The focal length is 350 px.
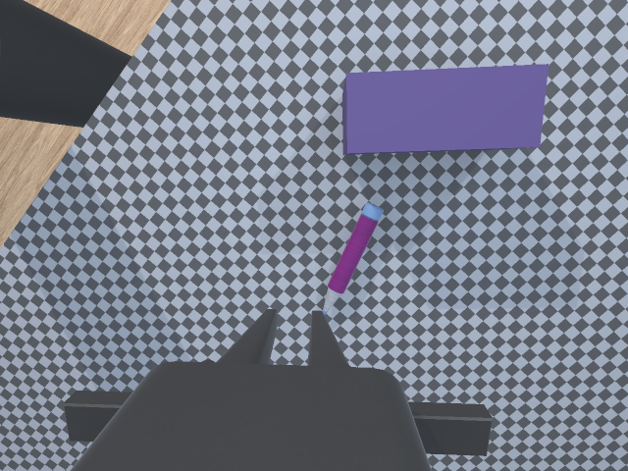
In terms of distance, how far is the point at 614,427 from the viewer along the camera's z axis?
0.275m

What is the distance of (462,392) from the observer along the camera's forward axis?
274 millimetres

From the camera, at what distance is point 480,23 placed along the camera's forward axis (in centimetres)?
21.8

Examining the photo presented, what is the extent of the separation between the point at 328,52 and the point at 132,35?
890 millimetres

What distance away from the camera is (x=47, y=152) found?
95.0 centimetres

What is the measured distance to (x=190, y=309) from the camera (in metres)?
0.270

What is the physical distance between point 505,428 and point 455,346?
85 millimetres

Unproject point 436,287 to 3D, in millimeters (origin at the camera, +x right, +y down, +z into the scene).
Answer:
(91, 39, 257)

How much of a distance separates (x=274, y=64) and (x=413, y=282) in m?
0.181

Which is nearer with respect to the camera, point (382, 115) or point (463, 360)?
point (382, 115)

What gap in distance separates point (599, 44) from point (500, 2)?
68 millimetres

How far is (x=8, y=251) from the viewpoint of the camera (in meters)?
0.266

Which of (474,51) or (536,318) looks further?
(536,318)

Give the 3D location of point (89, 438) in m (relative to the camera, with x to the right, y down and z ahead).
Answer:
(-0.059, 0.053, 0.091)

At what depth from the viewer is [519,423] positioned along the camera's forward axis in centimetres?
27.8

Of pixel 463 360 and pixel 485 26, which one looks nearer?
pixel 485 26

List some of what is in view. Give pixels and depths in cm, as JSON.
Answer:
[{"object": "marker", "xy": [352, 253], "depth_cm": 24.0}, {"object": "block", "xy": [444, 109], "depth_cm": 17.4}]

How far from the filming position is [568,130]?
0.229 m
